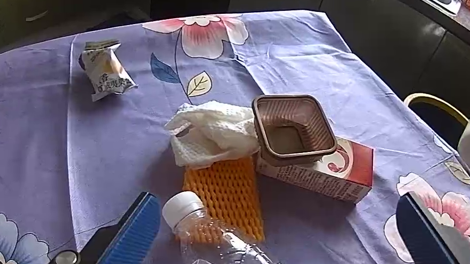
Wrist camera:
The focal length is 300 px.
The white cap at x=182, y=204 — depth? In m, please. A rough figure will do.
0.21 meters
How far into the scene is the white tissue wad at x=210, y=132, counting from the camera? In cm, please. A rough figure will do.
27 centimeters
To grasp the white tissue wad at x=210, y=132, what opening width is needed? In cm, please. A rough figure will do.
6 centimeters
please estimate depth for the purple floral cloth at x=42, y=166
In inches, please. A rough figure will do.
9 inches
